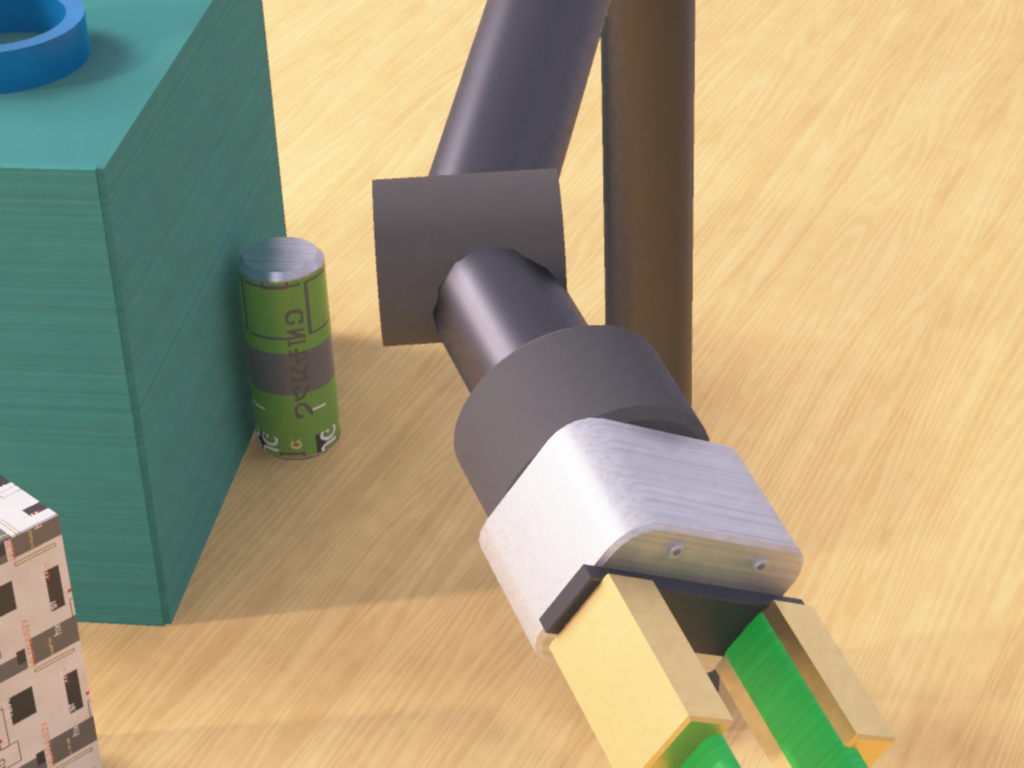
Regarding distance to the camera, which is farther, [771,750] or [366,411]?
[366,411]

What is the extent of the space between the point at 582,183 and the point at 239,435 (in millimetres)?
429

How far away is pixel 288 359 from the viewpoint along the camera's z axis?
54.44 inches

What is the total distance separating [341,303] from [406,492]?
0.243 metres

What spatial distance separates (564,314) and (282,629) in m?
0.617

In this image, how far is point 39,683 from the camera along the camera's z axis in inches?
43.46

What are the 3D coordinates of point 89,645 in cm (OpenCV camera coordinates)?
(-23.6, 14.6, 127.4)

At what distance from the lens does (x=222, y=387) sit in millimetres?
1377

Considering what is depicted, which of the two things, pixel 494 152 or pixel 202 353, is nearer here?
pixel 494 152

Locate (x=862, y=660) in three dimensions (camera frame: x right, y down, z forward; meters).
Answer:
(0.190, 0.150, 1.236)

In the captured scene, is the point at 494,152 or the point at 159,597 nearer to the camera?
the point at 494,152

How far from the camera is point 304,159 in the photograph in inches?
70.55

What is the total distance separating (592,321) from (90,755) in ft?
1.778

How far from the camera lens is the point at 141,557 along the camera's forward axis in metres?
1.262

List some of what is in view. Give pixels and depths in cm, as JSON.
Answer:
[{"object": "can", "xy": [289, 347], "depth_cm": 137.9}]

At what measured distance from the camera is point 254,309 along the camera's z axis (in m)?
1.371

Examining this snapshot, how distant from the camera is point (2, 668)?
1.084m

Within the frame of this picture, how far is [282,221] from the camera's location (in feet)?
4.953
